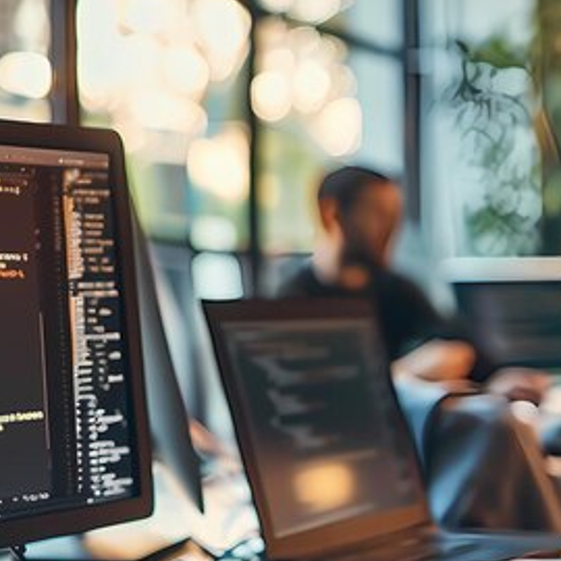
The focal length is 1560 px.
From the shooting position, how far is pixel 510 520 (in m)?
2.32

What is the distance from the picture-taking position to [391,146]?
648cm

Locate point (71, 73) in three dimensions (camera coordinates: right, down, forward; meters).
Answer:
(-0.55, -0.55, 4.20)

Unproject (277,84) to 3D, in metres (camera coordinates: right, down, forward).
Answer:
(-0.01, -0.69, 5.52)

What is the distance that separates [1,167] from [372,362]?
2.59 ft

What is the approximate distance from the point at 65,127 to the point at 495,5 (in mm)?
5456

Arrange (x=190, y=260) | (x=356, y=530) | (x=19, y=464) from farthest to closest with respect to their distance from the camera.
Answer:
1. (x=190, y=260)
2. (x=356, y=530)
3. (x=19, y=464)

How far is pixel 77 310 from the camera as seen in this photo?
1508 mm

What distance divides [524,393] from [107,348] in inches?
97.7

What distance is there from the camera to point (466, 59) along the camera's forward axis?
20.3 feet

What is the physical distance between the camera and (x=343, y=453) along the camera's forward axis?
1989 mm

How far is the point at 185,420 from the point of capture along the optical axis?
1.89m

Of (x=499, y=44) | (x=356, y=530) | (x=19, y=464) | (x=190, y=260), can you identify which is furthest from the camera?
(x=499, y=44)

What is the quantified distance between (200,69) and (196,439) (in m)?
3.29

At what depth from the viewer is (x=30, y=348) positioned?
4.76ft

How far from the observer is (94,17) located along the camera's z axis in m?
4.77

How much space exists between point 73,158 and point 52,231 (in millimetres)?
82

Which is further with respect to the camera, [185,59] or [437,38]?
[437,38]

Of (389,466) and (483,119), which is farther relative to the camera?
(483,119)

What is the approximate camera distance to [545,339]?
15.1 feet

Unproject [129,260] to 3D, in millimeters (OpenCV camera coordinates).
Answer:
(-150, -20, 1569)

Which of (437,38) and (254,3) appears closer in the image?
(254,3)

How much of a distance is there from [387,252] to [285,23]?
1333mm
